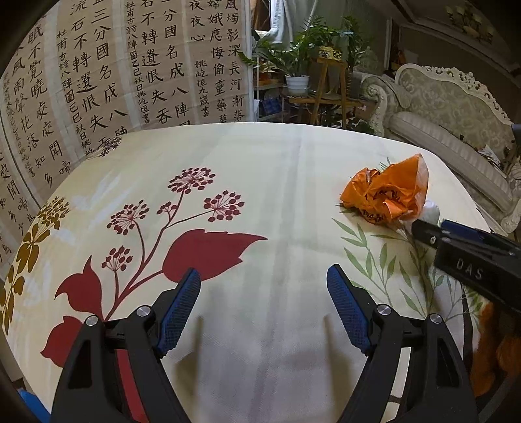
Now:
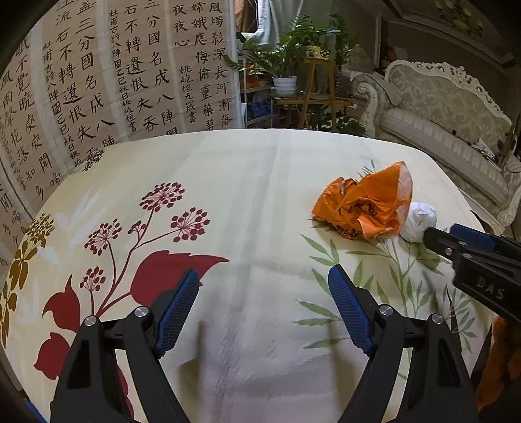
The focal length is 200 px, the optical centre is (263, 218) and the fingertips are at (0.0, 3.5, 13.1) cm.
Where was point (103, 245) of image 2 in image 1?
[129, 224]
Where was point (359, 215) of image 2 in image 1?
[383, 200]
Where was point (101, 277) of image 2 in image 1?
[127, 256]
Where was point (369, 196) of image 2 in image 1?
[393, 183]
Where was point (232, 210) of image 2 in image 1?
[265, 194]
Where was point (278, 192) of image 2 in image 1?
[307, 179]
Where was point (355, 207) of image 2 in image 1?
[379, 194]
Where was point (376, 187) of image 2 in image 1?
[399, 175]
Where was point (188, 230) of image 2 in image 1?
[222, 211]
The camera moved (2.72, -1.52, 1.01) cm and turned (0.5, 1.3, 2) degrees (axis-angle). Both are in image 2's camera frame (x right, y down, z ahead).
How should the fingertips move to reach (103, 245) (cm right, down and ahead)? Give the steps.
In image 1: (129, 224)
Lens distortion: too large to triangulate
Depth by eye ≈ 16.1 cm
Right of the camera ≈ -17.0 cm
Down from the camera ≈ 2.8 cm
Offset = (right, down, depth) - fingertips = (-17.0, 2.8, 16.1) - (0.0, 3.5, 13.1) = (-17.0, -0.7, 3.0) cm
Between the fingers? no
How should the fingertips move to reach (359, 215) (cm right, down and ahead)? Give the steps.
In image 1: (383, 200)
Lens distortion: too large to triangulate
Depth by eye ≈ 14.4 cm
Right of the camera ≈ 7.5 cm
Down from the camera ≈ -0.3 cm
Offset = (right, down, depth) - fingertips = (7.5, -0.3, 14.4) - (0.0, 3.5, 13.1) = (7.5, -3.8, 1.3) cm
Between the fingers? no
